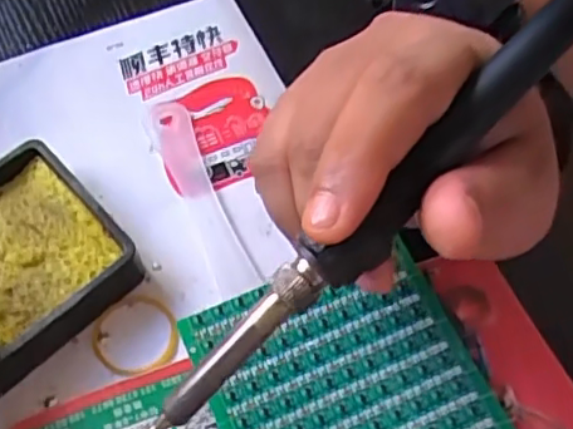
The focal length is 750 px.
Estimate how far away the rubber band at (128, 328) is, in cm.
28.7
